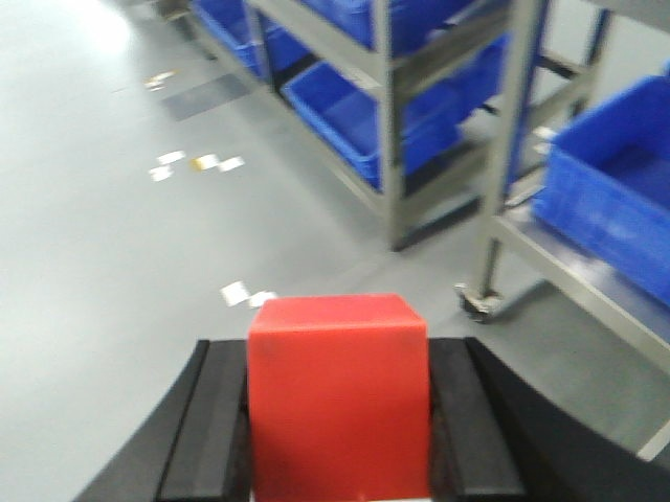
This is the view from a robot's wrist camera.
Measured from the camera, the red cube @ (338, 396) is 100 millimeters away.
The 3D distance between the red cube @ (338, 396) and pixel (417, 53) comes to 1041 millimeters.
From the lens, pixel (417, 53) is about 1048 millimeters away.
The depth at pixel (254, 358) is 96 millimeters.
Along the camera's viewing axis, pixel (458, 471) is 80 millimeters out.
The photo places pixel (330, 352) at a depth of 97 millimeters.
